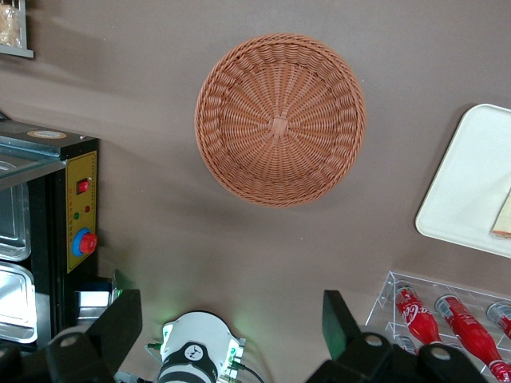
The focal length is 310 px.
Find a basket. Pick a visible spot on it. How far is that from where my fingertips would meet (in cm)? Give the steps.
Where the fingertips would meet: pixel (234, 294), depth ≈ 16.3 cm
Basket: pixel (281, 108), depth ≈ 56.7 cm
Ahead = object depth - fingertip depth = 56.7 - 16.3 = 40.4 cm
Right of the fingertips ≈ 5.6 cm
Down from the fingertips ≈ -21.3 cm
Distance = √(ahead² + right² + down²) = √(40.4² + 5.6² + (-21.3)²) = 46.0 cm
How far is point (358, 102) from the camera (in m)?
0.512
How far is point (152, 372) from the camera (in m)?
0.815
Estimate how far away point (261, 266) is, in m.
0.687
